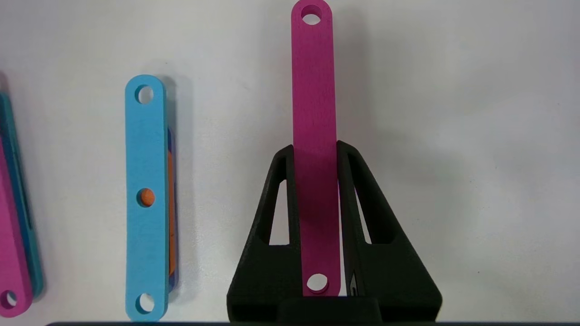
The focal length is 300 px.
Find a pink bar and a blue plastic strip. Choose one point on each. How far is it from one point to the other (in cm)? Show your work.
Pink bar: at (313, 51), depth ≈ 12.5 cm
Blue plastic strip: at (146, 116), depth ≈ 14.2 cm
Offset across the image ≈ 8.3 cm
Depth offset = 14.2 − 12.5 = 1.7 cm
Distance = √(offset across the image² + depth offset²) = √(8.3² + 1.7²) = 8.5 cm
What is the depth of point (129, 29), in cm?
15.7
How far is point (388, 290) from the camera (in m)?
0.071
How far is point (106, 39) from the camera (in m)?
0.158
